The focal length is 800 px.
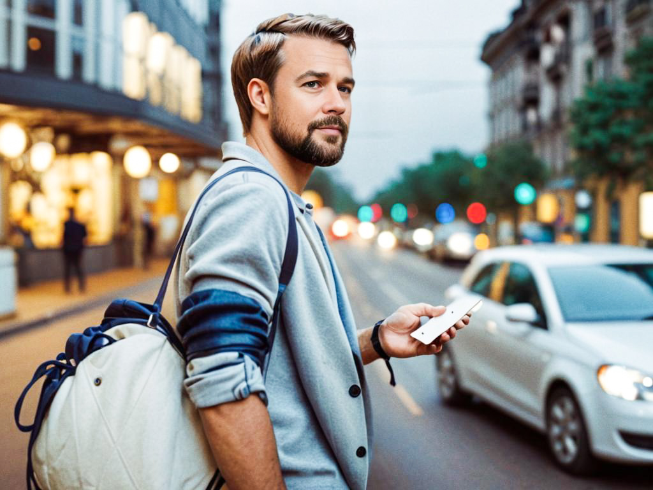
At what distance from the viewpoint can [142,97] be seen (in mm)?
25859

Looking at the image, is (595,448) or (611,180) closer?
(595,448)

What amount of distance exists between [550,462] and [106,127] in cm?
2093

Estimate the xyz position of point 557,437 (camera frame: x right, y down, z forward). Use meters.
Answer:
(1.66, 1.38, 5.71)

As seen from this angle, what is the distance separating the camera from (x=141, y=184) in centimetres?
2488

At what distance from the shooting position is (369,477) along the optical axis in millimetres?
5355

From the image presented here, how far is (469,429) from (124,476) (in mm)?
5811

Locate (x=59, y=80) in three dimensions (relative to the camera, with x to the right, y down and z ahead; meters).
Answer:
(-6.64, -4.09, 19.81)

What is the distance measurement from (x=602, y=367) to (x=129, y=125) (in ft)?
66.6

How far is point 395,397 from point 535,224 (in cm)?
3179

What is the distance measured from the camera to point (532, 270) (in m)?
6.69

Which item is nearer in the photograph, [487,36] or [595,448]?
[595,448]

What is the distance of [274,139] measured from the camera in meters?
1.89

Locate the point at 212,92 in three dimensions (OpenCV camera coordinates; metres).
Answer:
(-6.50, -8.72, 45.44)

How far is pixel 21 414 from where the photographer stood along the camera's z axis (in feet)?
23.8

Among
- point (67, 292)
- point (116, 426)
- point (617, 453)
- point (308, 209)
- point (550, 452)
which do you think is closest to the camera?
point (116, 426)

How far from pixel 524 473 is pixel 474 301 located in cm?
385

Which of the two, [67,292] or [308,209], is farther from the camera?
[67,292]

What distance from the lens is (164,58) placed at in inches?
1150

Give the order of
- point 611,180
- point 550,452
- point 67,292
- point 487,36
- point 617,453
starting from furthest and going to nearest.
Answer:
point 487,36, point 611,180, point 67,292, point 550,452, point 617,453

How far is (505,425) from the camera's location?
23.3ft

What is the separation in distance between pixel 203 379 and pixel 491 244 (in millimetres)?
53822

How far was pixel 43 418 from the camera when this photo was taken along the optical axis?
1579mm
